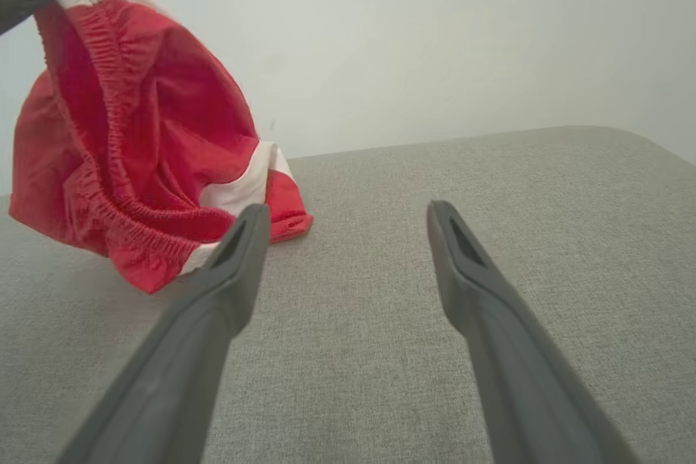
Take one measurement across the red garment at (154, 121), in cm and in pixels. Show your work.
True size ≈ 14.5 cm
Endpoints: (84, 247), (199, 43)
Size in pixels = √((199 - 84)² + (247 - 43)²) = 234 px
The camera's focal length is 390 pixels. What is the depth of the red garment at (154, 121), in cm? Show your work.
Distance from the camera = focal length × true size / size in pixels = 390 × 14.5 / 234 = 24.2 cm
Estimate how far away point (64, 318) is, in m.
0.28
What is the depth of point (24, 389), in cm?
23.3
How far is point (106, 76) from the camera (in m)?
0.20
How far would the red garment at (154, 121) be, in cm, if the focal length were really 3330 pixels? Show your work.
Distance from the camera = focal length × true size / size in pixels = 3330 × 14.5 / 234 = 206.3 cm
